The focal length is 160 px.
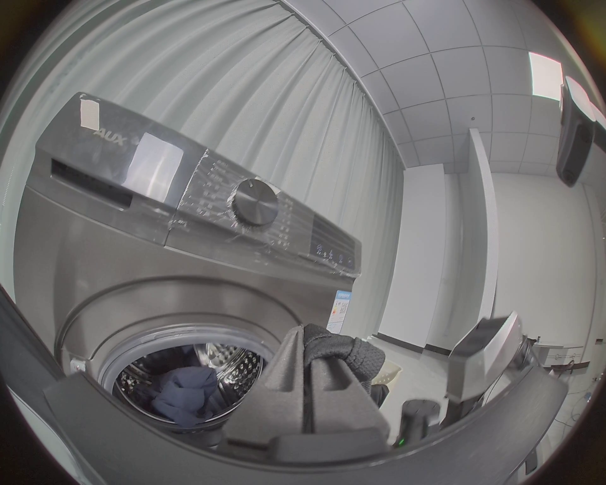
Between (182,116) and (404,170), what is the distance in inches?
126.93

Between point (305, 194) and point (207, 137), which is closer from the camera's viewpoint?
point (207, 137)

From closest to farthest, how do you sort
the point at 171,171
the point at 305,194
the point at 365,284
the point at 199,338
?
the point at 171,171 < the point at 199,338 < the point at 305,194 < the point at 365,284

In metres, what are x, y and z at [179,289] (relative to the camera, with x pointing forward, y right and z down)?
(0.156, -0.142, 0.054)

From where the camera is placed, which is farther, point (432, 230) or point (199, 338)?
point (432, 230)

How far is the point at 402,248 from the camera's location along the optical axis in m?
2.286

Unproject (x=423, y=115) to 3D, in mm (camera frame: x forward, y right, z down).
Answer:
(1492, 1569, -1658)

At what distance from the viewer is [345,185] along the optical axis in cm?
126.9

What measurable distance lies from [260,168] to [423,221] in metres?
2.506

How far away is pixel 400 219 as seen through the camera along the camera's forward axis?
2391 millimetres

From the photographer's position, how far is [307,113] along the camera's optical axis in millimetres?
971

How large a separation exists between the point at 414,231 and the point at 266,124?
2.459 metres

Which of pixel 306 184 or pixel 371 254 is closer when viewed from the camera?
pixel 306 184

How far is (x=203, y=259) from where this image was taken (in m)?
0.164

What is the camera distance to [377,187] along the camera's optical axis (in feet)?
5.609

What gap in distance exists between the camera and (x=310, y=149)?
1003 mm

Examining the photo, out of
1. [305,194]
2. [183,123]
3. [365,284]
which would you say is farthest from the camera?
[365,284]

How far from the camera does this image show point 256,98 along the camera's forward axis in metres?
0.718

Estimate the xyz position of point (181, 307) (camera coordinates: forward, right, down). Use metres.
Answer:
(0.159, -0.144, 0.077)

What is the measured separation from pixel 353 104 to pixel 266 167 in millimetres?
1379

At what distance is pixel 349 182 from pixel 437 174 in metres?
2.159

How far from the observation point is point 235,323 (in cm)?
20.5

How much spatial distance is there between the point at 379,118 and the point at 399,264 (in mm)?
2131
